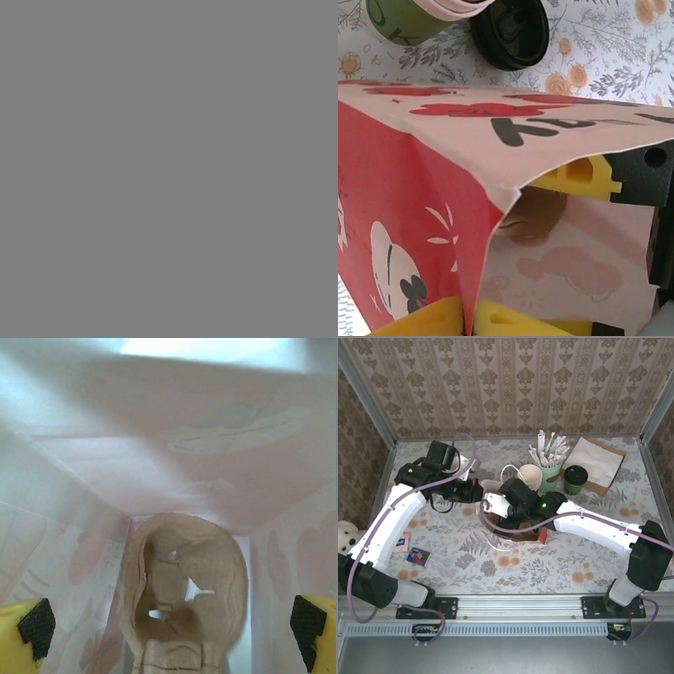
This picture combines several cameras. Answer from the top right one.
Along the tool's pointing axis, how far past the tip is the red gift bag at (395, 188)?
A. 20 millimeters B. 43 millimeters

B

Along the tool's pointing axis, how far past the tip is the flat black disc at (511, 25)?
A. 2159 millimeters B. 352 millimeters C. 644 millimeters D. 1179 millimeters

B

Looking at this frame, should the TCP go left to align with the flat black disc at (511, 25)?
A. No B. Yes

A

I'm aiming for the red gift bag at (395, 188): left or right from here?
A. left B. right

A

